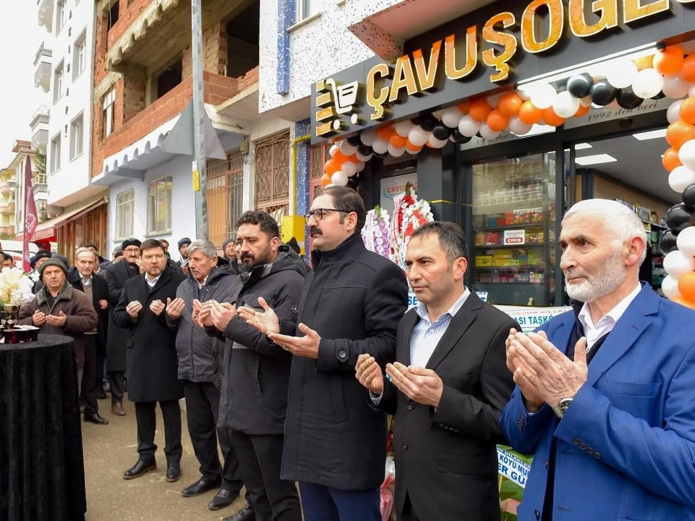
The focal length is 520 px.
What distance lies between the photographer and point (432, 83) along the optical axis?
5.76m

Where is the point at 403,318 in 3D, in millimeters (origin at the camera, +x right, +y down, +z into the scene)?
(258, 269, 2384)

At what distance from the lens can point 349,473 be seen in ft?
7.85

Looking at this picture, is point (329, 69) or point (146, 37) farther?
point (146, 37)

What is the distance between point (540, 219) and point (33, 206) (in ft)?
32.8

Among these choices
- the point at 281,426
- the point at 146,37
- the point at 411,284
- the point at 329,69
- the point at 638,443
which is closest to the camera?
the point at 638,443

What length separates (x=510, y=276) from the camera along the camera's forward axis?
6.47 meters

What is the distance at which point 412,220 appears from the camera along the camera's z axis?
6428 mm

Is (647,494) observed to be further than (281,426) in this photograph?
No

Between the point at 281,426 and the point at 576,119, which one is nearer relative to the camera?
the point at 281,426

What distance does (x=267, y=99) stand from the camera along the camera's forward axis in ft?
27.6

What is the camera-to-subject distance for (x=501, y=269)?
6.58 meters

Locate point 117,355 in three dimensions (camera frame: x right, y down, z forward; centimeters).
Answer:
(-277, 115, 620)

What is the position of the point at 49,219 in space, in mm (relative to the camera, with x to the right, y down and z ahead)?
(-14672, -2031, 25351)

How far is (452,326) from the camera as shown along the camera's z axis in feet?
6.85

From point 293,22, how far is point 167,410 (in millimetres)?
6469

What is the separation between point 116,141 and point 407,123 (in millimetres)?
10781

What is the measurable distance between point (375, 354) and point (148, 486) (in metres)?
2.99

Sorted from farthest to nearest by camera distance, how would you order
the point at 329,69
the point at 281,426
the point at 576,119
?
1. the point at 329,69
2. the point at 576,119
3. the point at 281,426

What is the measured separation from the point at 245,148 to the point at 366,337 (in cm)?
827

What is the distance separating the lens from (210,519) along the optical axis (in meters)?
3.75

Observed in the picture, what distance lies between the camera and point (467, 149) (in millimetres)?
6649

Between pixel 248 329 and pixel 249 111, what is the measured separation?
747 cm
